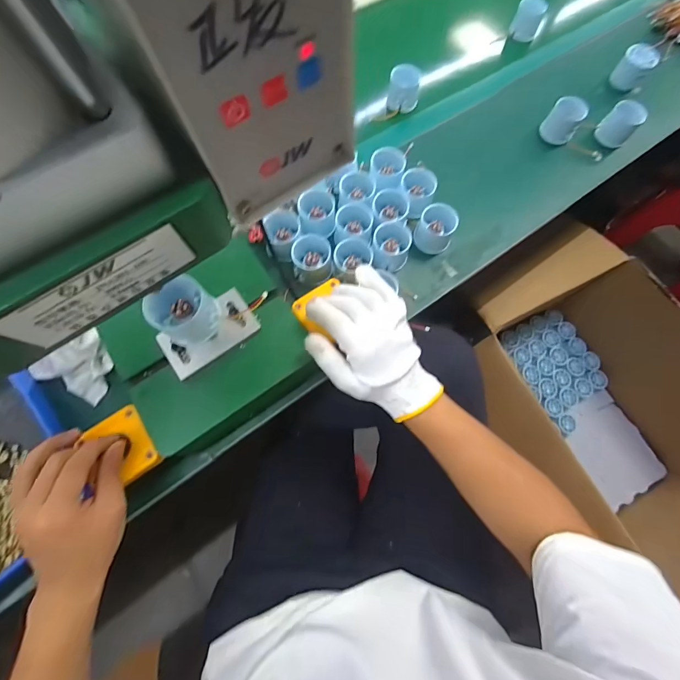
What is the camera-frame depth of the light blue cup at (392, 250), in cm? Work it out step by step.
Edge pixels: (392, 221), (392, 273)
Physical size parallel to the image plane ≈ 7.3 cm
Size in the image = 273 − 221 = 52 px
Focal length ≈ 370 px
Depth = focal length × physical size / size in the image = 370 × 7.3 / 52 = 51.9 cm
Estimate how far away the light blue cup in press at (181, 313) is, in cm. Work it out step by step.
Edge pixels: (162, 286), (211, 339)
Physical size parallel to the image plane ≈ 6.7 cm
Size in the image = √((211 − 162)² + (339 − 286)²) = 72 px
Depth = focal length × physical size / size in the image = 370 × 6.7 / 72 = 34.4 cm
